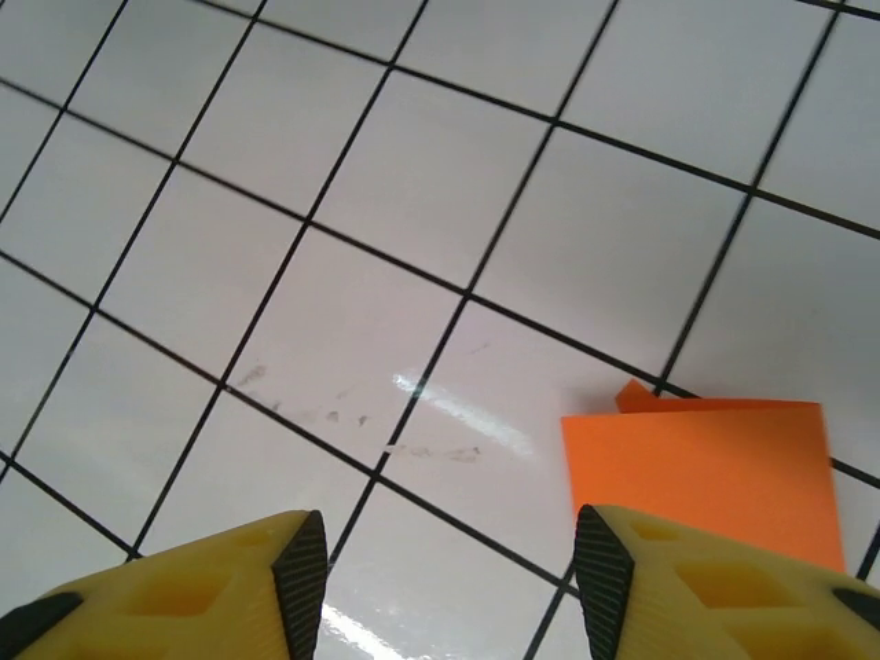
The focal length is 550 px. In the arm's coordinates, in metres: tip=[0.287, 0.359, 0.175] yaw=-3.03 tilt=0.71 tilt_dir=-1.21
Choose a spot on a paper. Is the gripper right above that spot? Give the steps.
Paper: at (704, 475)
Where the gripper would land: (524, 486)
Offset right in the image ≈ 0.070 m
Offset up in the image ≈ 0.005 m
Image right, in the arm's axes = (cos(yaw), sin(yaw)) = (cos(-3.03), sin(-3.03)) = (-0.994, -0.111)
Image up, in the arm's axes = (-sin(yaw), cos(yaw)) = (0.111, -0.994)
Move = offset right × image right + offset up × image up = 0.070 × (-0.994, -0.111) + 0.005 × (0.111, -0.994) = (-0.069, -0.013) m
Target = tip + move = (0.287, 0.359) + (-0.069, -0.013) = (0.218, 0.346) m
Distance to move = √((-0.069)² + (-0.013)²) = 0.070 m
Lined up (within 0.02 m)? 0.070 ≥ 0.02, so no
